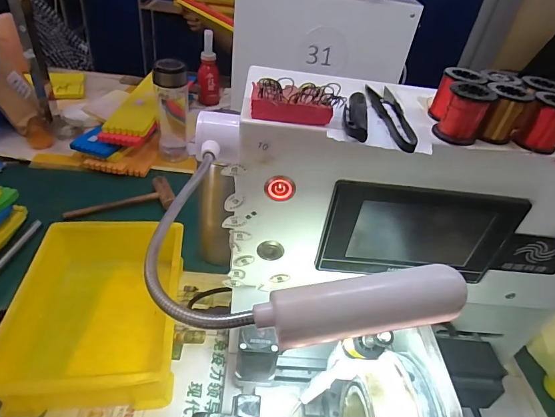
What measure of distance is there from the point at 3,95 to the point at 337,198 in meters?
0.80

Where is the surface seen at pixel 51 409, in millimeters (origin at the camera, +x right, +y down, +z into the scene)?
(-240, 215, 393)

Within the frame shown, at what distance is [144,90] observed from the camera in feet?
2.80

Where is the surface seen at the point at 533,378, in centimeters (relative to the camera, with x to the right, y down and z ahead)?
(34.5, 23.0, 49.6)

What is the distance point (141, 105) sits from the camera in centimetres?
78.1

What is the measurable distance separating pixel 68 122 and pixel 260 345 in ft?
2.48

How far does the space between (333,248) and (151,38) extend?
2.03m

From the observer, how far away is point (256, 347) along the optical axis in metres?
0.36

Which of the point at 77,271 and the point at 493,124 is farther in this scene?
the point at 77,271

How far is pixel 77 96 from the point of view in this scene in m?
1.00

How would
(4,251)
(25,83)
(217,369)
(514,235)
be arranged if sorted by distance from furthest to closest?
(25,83)
(4,251)
(217,369)
(514,235)

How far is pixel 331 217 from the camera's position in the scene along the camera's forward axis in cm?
26.7

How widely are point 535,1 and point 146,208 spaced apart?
6.482 ft

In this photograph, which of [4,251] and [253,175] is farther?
[4,251]

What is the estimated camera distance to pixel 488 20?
1.96m

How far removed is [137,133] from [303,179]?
21.91 inches

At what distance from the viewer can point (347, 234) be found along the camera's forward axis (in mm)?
275

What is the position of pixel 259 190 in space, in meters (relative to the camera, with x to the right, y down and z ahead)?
(-0.013, -0.012, 0.257)

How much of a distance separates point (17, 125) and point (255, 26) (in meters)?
0.54

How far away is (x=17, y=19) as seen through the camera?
710mm

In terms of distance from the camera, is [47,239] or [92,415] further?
[47,239]

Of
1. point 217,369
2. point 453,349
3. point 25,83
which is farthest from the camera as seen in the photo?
point 25,83

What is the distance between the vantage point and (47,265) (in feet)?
1.53
